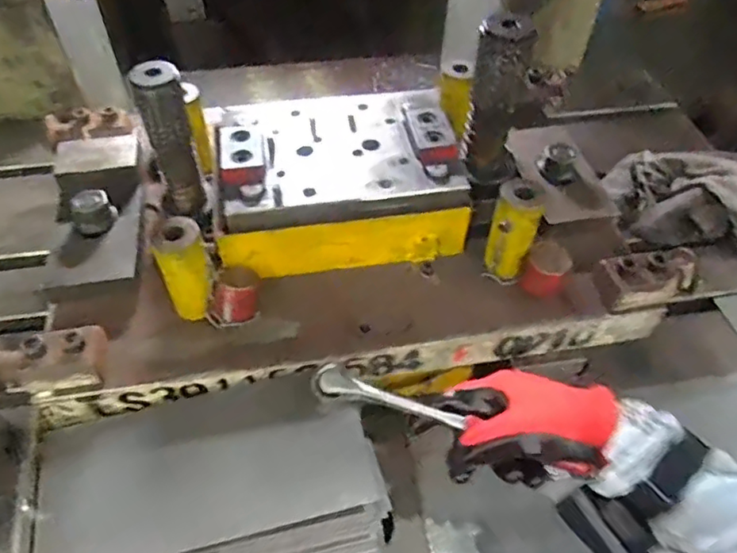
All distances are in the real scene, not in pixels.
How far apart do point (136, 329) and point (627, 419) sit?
0.41 metres

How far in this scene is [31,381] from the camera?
48.1 cm

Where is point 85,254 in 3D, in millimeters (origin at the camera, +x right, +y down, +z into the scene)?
(-275, -22, 577)

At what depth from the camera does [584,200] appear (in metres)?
0.63

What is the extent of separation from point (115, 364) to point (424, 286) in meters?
0.29

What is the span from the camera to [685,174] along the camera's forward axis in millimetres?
834

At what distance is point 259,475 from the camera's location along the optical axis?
1.641 feet

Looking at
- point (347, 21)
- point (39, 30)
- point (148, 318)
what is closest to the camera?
point (148, 318)

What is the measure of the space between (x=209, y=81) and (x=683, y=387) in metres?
1.26

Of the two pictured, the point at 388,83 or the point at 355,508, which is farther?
the point at 388,83

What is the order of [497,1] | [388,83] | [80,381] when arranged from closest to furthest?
[80,381] → [497,1] → [388,83]

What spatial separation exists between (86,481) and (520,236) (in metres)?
0.41

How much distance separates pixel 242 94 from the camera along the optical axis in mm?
1368

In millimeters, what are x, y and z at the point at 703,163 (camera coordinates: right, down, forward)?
(460, -156, 820)

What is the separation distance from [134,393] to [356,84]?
1.08 metres

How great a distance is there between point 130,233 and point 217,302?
0.455ft

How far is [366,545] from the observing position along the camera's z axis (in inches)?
20.31

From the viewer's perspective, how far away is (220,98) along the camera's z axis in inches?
54.49

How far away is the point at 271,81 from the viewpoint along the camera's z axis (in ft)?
4.66

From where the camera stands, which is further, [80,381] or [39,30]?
[39,30]

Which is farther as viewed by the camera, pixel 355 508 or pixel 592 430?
pixel 355 508

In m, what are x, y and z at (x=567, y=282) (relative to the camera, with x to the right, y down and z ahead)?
(0.193, 0.006, 0.581)

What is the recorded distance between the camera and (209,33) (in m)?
1.92
